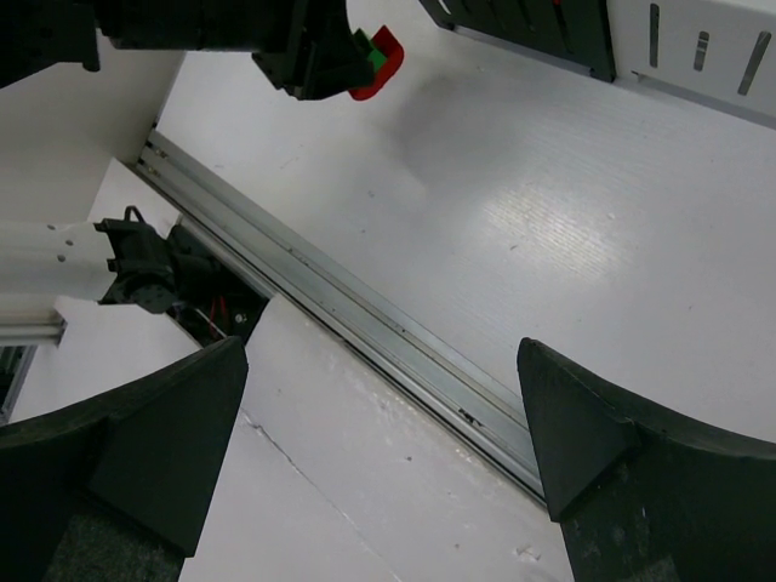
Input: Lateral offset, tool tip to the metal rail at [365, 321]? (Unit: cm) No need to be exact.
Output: Left by 3 cm.
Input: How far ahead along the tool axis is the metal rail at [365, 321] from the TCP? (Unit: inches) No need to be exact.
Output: 8 in.
